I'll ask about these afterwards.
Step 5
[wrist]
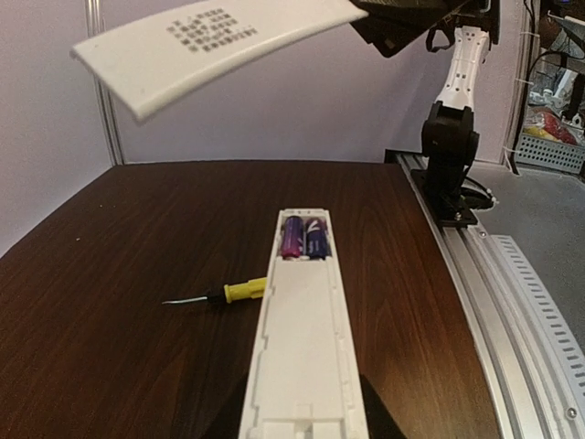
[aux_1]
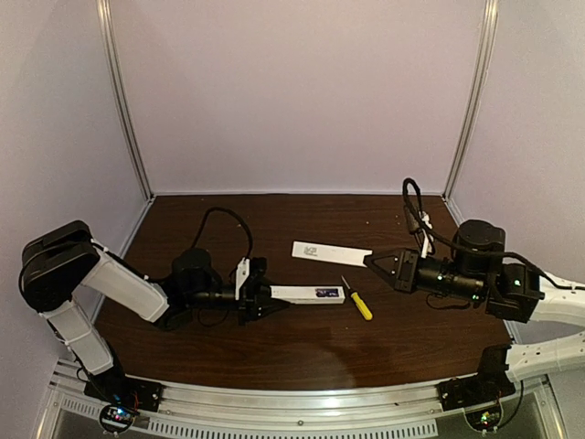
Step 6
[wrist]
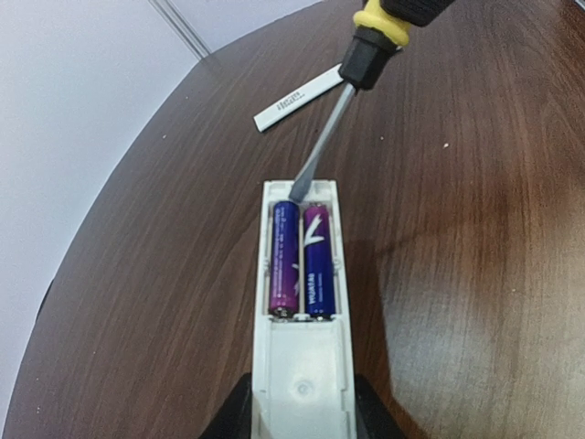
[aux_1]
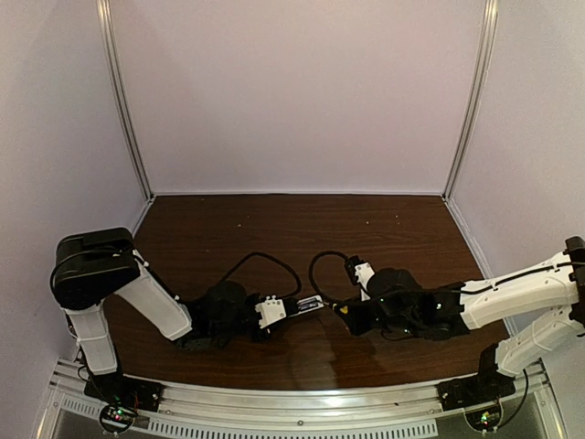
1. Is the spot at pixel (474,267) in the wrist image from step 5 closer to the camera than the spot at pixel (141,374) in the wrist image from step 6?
nope
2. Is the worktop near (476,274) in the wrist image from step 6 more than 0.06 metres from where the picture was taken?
yep
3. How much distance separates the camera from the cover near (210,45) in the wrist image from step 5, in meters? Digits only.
0.069
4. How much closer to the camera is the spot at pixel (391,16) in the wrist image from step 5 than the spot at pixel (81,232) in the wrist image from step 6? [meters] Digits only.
0.279
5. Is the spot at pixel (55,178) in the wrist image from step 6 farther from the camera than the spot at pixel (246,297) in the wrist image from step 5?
yep
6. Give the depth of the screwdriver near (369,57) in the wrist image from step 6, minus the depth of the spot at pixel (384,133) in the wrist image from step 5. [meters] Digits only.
-0.575
